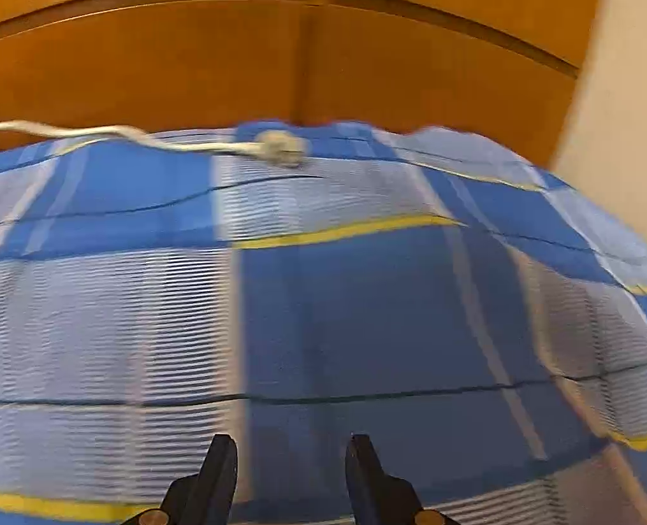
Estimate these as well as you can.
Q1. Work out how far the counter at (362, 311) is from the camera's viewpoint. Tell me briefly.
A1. The depth is 192 mm.

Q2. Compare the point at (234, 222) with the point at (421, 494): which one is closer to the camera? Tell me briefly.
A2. The point at (421, 494), I think.

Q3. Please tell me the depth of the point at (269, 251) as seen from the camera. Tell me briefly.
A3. Maybe 221 mm.

